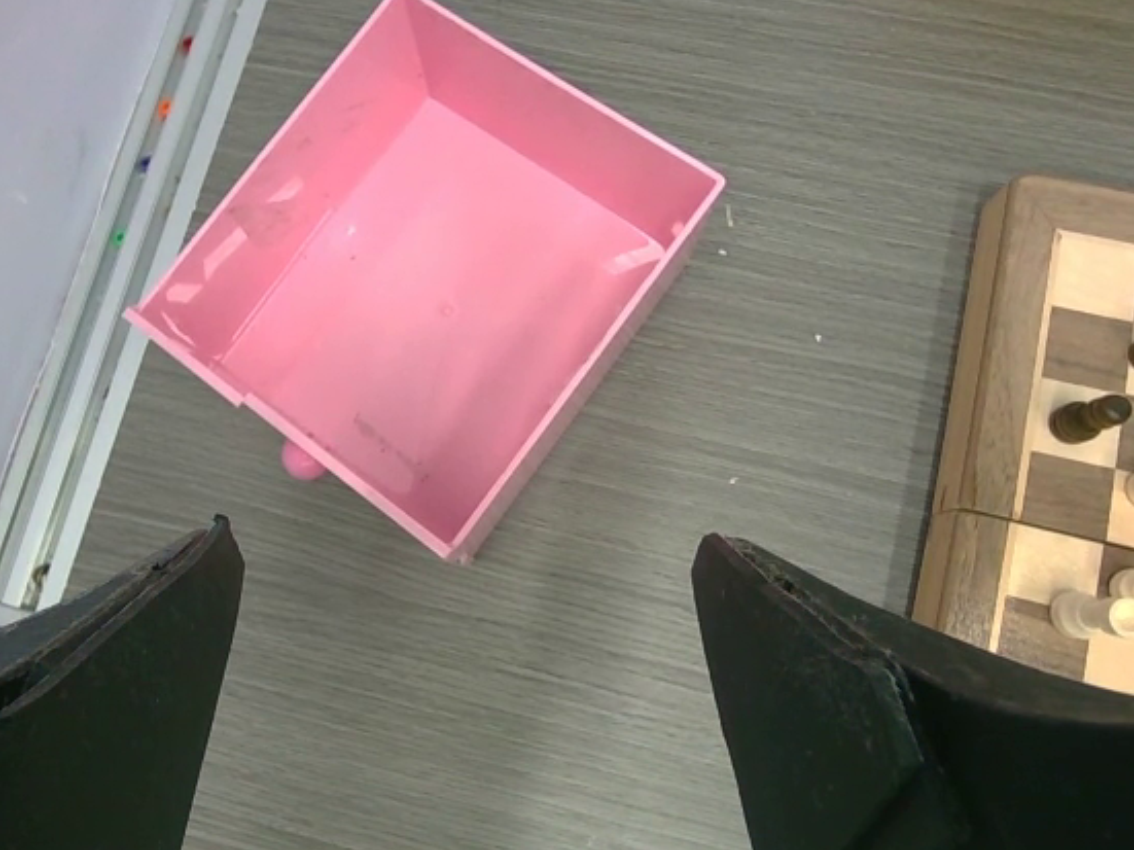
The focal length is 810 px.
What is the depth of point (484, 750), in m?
0.326
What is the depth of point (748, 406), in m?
0.341
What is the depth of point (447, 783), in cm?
32.5
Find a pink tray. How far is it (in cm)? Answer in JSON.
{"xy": [453, 235], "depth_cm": 36.1}
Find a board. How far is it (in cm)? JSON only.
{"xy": [1034, 517], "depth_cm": 29.8}
